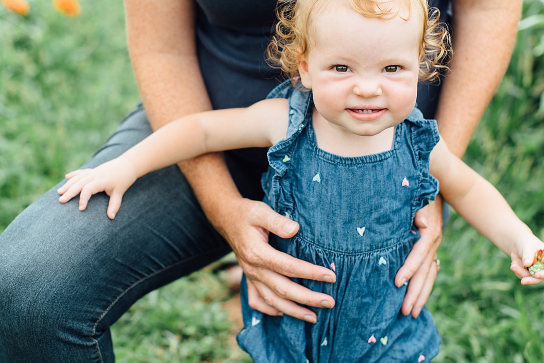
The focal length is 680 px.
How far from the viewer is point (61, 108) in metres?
2.96

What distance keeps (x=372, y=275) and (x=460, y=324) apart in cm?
85

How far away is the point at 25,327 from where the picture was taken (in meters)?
1.31

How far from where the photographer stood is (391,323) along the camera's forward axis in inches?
57.3

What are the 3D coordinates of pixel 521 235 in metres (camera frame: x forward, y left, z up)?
(1.41, -0.50, -0.11)

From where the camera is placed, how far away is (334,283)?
139 cm

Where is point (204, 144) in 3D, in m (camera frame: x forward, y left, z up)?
(1.50, 0.15, 0.08)

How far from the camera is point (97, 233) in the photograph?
140 centimetres

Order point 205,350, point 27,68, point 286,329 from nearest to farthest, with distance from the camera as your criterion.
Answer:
1. point 286,329
2. point 205,350
3. point 27,68

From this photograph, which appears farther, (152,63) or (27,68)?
(27,68)

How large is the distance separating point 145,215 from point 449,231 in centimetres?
130

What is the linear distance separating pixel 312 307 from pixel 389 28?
22.9 inches

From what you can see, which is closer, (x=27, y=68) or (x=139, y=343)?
(x=139, y=343)

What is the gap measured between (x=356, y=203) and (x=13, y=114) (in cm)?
186

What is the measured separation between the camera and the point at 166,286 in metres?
2.30

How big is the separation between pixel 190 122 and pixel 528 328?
115 centimetres

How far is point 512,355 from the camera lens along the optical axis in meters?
1.97

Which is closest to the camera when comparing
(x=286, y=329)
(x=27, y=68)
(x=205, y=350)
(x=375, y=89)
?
(x=375, y=89)

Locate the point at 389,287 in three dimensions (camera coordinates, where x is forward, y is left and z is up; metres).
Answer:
(1.42, -0.24, -0.22)

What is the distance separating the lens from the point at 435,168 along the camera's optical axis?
1441 mm

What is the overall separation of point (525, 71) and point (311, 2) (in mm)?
1575

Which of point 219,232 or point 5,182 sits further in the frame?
point 5,182

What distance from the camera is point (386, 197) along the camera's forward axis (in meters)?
1.36
